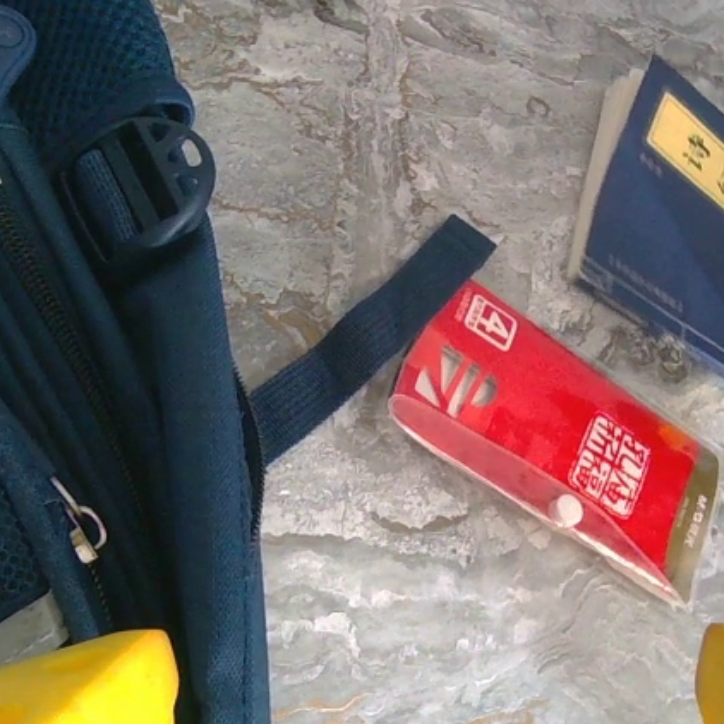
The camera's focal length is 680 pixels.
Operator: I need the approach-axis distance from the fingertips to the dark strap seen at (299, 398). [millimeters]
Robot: 146 millimeters
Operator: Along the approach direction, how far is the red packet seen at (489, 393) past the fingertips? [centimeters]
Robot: 17.7 centimeters
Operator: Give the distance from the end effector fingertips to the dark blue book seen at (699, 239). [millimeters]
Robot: 311 millimeters
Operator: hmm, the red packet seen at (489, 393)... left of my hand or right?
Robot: right
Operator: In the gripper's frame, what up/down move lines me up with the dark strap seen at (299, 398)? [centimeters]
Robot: down by 2.6 centimeters
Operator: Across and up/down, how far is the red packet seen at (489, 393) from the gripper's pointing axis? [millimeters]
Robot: right by 23 millimeters / down by 37 millimeters
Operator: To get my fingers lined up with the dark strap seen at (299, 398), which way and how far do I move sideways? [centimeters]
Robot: left by 4.6 centimeters
